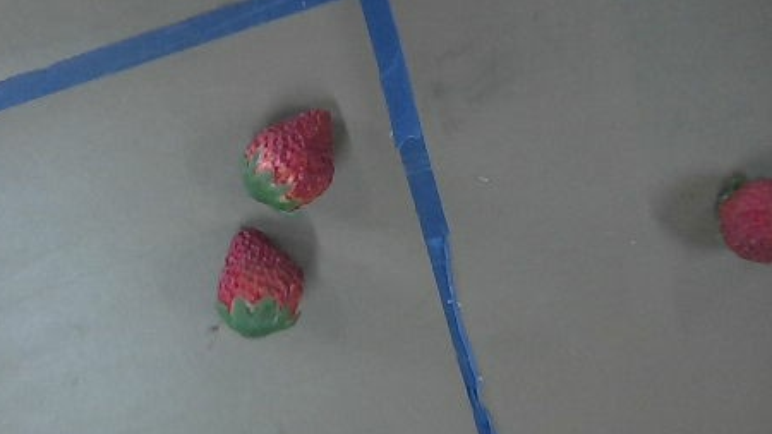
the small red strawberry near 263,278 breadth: 29 millimeters
